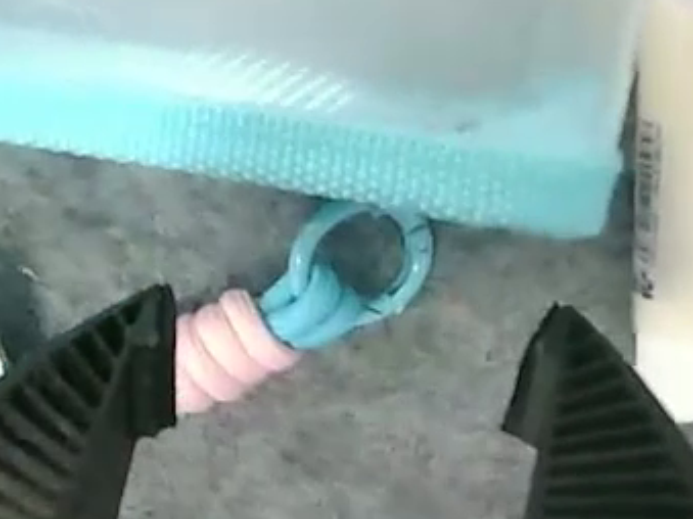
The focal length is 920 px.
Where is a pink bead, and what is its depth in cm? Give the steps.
Location: (227, 352)
Opposite edges: (196, 312), (244, 393)
Span in pixels = √((244 - 196)² + (393 - 312)²) = 94 px
Physical span ≈ 1.6 cm
Depth = focal length · physical span / span in pixels = 920 · 1.6 / 94 = 15.7 cm
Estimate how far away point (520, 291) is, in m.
0.148
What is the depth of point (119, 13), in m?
0.143
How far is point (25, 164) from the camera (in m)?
0.152
